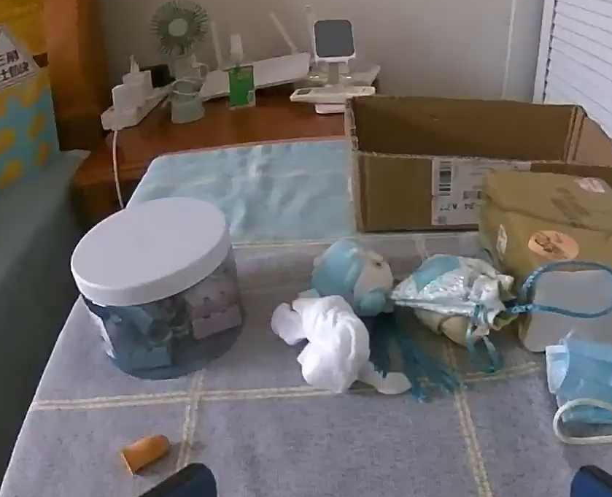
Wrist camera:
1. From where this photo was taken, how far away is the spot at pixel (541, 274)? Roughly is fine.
about 11 inches
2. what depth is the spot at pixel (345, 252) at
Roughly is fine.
about 13 inches
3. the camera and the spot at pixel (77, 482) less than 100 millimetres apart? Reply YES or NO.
NO
